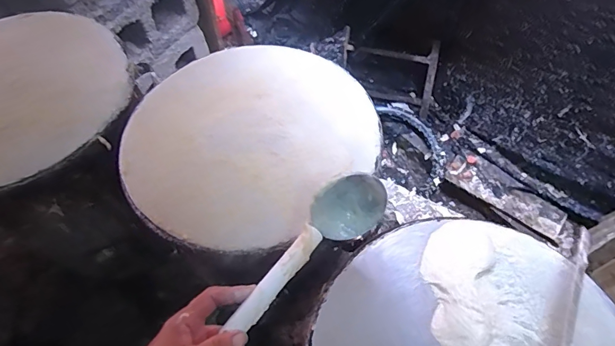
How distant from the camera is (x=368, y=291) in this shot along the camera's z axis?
0.503 meters

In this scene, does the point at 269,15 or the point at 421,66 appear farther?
the point at 269,15

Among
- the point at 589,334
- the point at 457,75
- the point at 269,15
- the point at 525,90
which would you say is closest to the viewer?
the point at 589,334

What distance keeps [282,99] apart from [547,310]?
454 mm

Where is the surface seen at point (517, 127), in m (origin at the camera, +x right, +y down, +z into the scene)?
(0.713, -0.156, 1.417)

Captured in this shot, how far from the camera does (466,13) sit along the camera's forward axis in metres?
1.309

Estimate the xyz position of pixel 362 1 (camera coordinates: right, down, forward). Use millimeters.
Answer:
(195, -608, 1477)

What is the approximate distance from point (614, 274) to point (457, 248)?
75.1cm

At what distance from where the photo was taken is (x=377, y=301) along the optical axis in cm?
49.6

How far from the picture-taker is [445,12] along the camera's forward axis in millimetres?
1350

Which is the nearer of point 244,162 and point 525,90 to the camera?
point 244,162

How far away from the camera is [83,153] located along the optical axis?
0.647 meters

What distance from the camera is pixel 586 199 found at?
136.0 centimetres

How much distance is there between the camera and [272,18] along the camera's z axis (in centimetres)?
194.1

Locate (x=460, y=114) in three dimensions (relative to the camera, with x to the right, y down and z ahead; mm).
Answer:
(580, -222, 1580)

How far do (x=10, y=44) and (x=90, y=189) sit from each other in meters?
0.298

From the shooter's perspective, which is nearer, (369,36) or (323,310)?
(323,310)

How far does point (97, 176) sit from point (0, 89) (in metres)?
0.207

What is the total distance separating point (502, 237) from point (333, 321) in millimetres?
249

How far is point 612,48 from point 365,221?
3.169 feet

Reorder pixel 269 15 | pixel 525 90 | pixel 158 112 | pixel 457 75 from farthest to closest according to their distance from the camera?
pixel 269 15
pixel 457 75
pixel 525 90
pixel 158 112

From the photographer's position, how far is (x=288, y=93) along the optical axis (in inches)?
26.05

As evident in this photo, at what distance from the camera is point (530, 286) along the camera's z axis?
1.656 feet
